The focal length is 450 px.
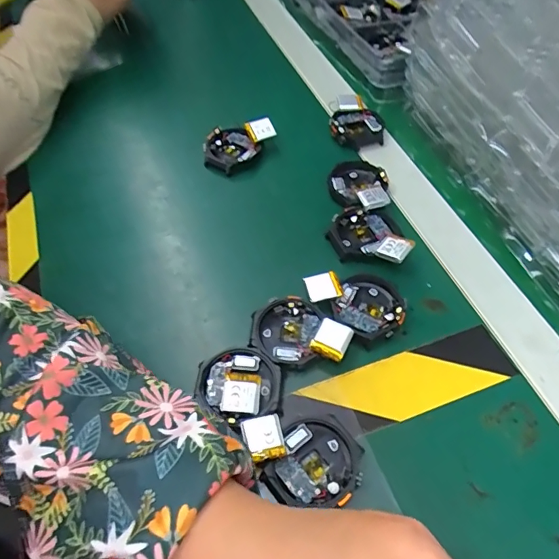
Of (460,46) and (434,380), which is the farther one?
(460,46)

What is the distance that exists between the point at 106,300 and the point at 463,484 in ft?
0.855

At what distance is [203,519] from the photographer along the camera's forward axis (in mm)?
164

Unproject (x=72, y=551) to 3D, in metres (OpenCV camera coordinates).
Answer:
(-0.080, 0.105, 0.173)

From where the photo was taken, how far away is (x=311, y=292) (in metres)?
0.309

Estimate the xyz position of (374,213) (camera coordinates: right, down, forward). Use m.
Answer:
(0.076, -0.053, 0.359)

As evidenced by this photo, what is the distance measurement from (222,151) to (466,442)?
31.5cm

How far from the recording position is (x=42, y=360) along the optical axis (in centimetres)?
20.8

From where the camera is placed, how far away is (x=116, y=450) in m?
0.184

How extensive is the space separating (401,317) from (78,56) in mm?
463

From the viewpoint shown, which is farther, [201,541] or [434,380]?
[434,380]

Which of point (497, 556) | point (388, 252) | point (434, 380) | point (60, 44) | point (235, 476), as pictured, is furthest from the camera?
point (60, 44)

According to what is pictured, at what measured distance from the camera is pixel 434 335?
30.5 centimetres

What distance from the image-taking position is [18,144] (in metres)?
0.401

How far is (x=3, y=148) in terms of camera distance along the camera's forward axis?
39.3 centimetres

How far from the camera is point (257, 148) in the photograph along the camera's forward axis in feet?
1.346

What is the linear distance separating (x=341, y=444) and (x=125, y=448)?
127 millimetres

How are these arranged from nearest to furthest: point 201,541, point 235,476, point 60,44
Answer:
1. point 201,541
2. point 235,476
3. point 60,44

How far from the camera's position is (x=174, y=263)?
1.116 feet

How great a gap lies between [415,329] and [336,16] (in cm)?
42.3

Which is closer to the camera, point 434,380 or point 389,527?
point 389,527

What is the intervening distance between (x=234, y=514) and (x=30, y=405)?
0.098 metres

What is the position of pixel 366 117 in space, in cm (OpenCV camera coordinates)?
(8.6, -16.0, 44.4)
